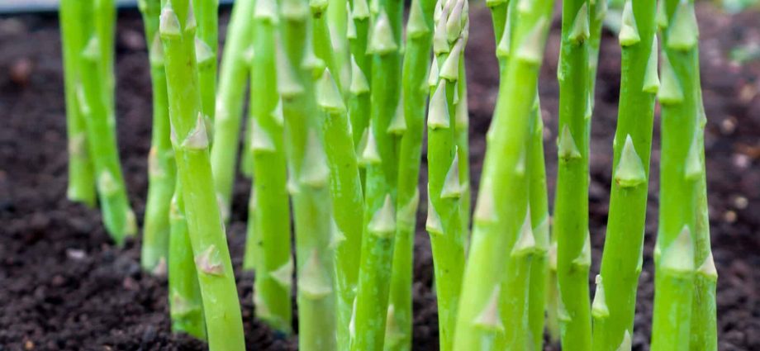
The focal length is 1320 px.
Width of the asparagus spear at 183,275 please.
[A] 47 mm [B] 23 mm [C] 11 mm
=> C
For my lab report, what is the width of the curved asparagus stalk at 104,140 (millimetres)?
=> 13 mm
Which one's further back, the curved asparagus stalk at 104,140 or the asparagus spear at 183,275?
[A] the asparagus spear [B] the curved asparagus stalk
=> B
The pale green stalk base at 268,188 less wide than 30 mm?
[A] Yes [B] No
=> A
